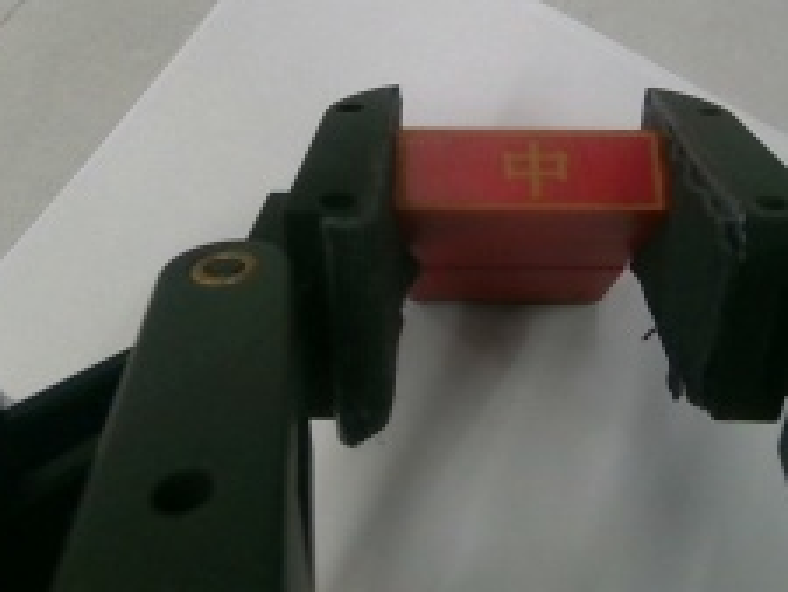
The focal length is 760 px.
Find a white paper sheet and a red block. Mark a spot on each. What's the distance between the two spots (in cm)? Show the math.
White paper sheet: pixel (555, 516), depth ≈ 11.9 cm
Red block: pixel (527, 204), depth ≈ 8.2 cm
Gap across the image ≈ 4.8 cm
Depth gap = 11.9 - 8.2 = 3.7 cm
Distance = √(gap across the image² + depth gap²) = √(4.8² + 3.7²) = 6.1 cm
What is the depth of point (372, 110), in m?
0.10
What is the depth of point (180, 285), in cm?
7.1
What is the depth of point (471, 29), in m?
0.15
